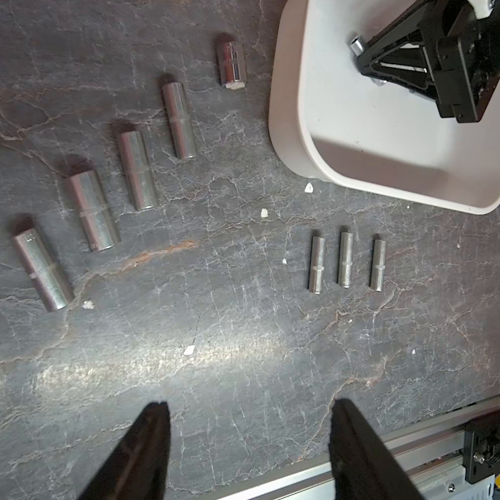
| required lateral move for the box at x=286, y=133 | Right |
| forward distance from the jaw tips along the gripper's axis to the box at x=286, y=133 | 179 millimeters |
